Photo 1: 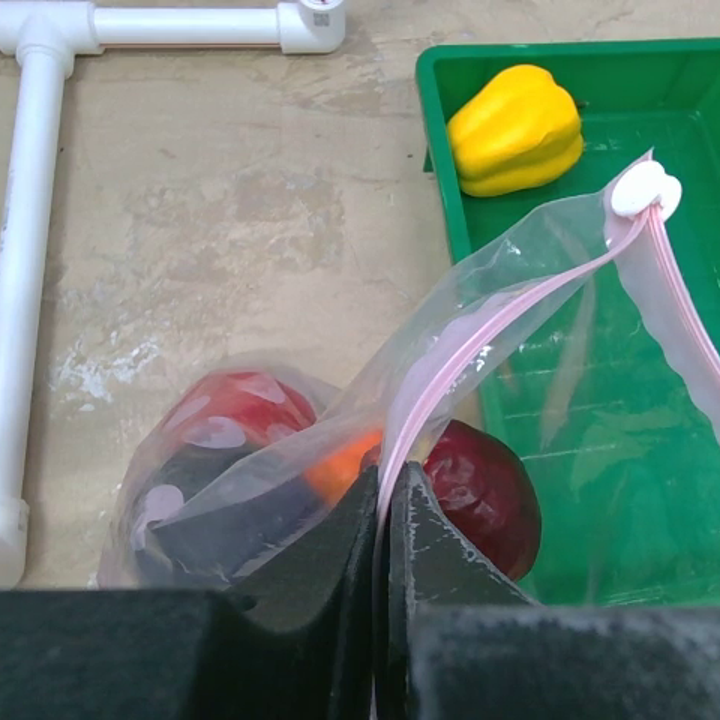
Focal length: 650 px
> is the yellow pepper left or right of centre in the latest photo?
Right
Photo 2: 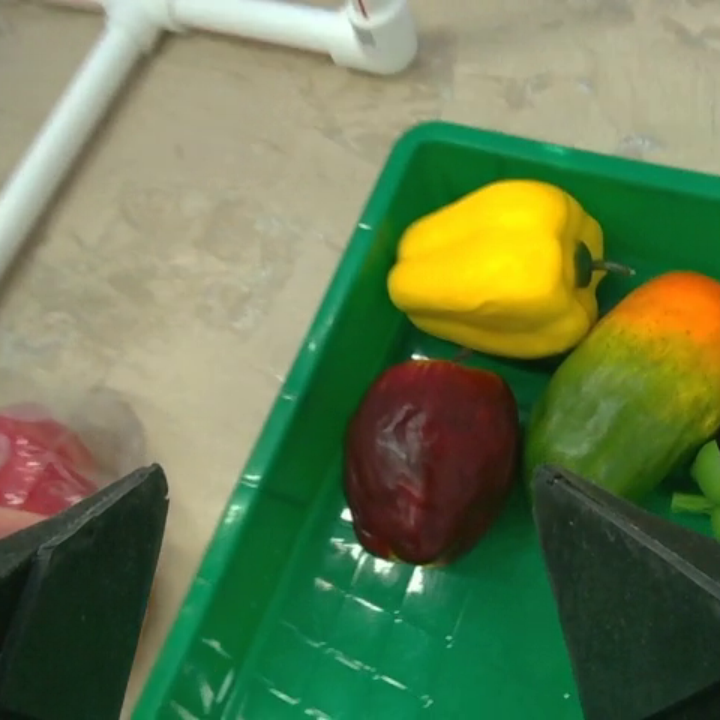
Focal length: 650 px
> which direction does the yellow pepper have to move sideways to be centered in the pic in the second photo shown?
Left
